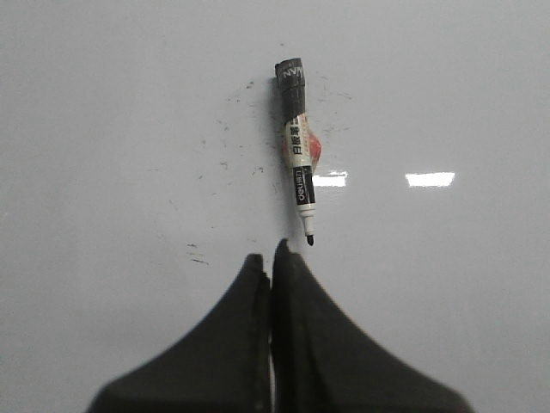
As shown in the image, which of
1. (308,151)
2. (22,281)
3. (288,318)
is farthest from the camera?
(22,281)

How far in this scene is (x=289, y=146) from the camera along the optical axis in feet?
1.028

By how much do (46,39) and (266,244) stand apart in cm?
24.1

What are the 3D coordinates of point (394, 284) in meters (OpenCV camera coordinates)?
(0.093, 0.076, 0.333)

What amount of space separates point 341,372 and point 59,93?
34.5cm

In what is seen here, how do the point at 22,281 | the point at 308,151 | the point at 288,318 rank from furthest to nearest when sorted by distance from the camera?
the point at 22,281
the point at 308,151
the point at 288,318

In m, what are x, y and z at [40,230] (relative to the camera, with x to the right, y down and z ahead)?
(-0.184, 0.033, 0.334)

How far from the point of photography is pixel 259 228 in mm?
333

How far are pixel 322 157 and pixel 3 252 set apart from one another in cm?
26.2

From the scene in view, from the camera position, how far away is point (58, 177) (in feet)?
1.100

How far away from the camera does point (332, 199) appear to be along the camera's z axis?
33.5 cm

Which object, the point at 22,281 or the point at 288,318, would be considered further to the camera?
the point at 22,281

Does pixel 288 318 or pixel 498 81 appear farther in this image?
pixel 498 81

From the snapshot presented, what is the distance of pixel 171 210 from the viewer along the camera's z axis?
335 mm

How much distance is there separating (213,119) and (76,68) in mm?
117

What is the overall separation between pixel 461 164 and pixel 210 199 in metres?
0.200

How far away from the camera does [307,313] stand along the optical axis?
3.26 inches

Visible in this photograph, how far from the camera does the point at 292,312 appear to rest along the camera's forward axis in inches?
3.41

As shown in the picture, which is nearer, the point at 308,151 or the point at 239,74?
the point at 308,151

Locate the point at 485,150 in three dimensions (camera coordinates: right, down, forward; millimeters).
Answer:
(166, -29, 335)

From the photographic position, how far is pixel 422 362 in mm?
331

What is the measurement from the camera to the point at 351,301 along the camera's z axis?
0.332m

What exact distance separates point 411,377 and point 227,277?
28.1 cm
